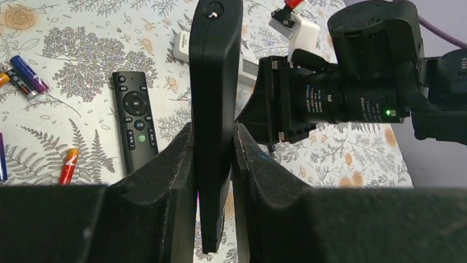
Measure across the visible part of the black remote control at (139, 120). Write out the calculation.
True span ≈ 3.7 cm
Edge pixels: (119, 123), (152, 119)
Span in the image = √((152 - 119)² + (123 - 119)²) = 33 px
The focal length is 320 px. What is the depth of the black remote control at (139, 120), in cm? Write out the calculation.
Depth = focal length · true span / span in the image = 320 · 3.7 / 33 = 35.9 cm
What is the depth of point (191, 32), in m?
0.083
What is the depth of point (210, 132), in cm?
9.8
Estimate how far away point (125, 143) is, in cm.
34.3
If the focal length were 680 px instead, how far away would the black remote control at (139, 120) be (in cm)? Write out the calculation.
Depth = focal length · true span / span in the image = 680 · 3.7 / 33 = 76.2 cm
